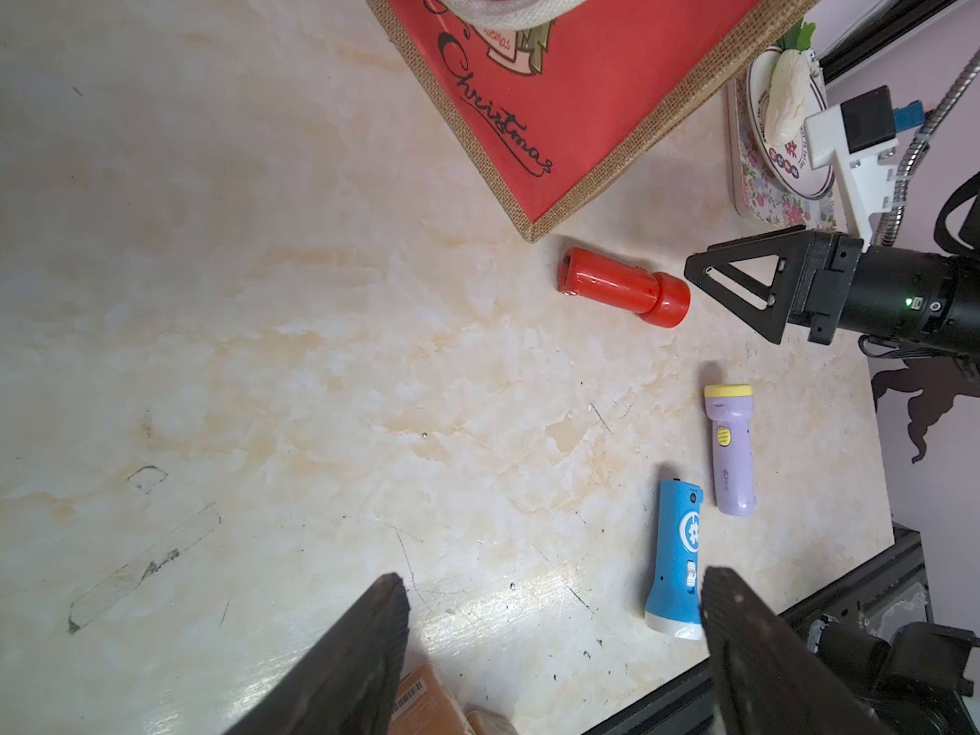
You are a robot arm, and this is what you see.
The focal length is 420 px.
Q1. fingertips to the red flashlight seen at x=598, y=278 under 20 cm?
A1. nope

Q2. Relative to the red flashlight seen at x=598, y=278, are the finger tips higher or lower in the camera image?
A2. lower

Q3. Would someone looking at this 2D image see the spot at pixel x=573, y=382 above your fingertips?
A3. yep

